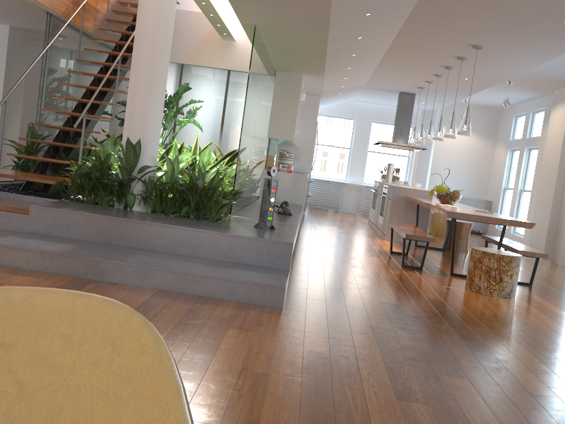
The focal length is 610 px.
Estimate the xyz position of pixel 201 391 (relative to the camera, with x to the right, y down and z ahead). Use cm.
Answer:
(-33, 74, 251)

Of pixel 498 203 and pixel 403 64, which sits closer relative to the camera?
pixel 403 64

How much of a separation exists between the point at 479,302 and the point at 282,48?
3634mm

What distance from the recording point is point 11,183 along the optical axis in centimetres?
619

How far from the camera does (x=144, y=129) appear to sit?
17.4 feet

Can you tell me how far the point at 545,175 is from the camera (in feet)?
32.3

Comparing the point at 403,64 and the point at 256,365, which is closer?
the point at 256,365

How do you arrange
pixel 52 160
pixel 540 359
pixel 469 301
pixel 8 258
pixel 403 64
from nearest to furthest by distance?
1. pixel 540 359
2. pixel 8 258
3. pixel 469 301
4. pixel 52 160
5. pixel 403 64

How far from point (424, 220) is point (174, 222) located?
5175 millimetres

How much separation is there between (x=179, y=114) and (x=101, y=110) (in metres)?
2.85

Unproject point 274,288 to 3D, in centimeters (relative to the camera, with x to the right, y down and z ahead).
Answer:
(-6, 52, 410)

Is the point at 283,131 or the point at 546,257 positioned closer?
the point at 546,257

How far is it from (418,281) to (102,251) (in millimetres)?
3057

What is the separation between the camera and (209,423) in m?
2.23

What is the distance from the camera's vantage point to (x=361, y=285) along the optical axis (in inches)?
208

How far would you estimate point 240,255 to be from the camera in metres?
4.69

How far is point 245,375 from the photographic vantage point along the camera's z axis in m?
2.77

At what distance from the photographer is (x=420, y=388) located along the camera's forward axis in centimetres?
291

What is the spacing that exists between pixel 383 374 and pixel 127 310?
230 cm

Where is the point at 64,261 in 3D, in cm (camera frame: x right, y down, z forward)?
(-150, 34, 416)

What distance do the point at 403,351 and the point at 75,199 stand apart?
347cm

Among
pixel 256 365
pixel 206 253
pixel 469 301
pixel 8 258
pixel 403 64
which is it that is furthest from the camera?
pixel 403 64

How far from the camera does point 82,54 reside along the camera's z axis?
25.8 feet
